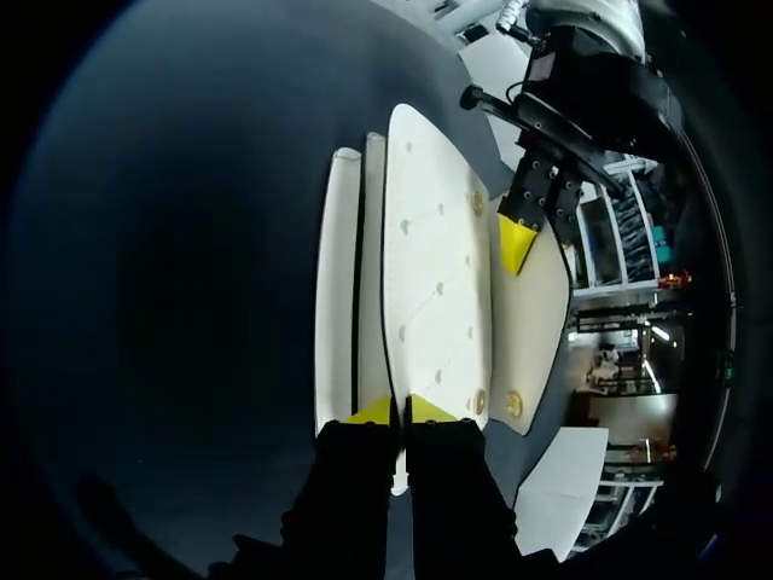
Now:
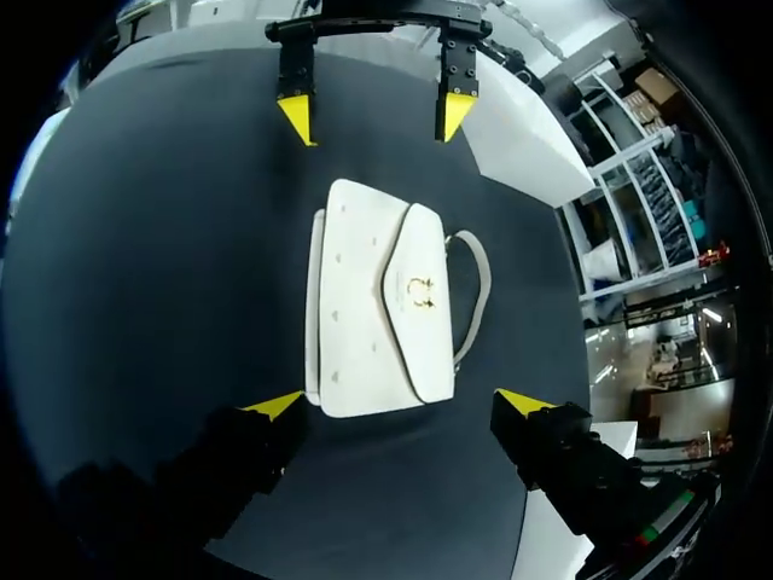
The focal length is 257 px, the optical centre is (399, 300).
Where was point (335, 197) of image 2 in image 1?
[397, 126]
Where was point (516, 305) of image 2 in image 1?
hidden
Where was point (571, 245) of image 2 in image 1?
hidden
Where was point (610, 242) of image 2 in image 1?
[572, 248]
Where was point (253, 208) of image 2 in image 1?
[246, 123]
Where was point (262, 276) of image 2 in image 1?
[247, 233]
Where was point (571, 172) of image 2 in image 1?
hidden
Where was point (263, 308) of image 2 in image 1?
[245, 293]
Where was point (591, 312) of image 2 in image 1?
hidden
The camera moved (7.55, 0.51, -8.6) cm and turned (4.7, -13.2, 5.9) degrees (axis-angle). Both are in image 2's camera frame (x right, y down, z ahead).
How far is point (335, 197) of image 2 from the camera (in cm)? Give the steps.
Same point in image 1: (397, 126)
Lens distortion: too large to triangulate
Depth ≈ 20.6 cm
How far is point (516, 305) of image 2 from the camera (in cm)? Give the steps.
Same point in image 1: hidden, so can't triangulate
Depth ≈ 38.1 cm
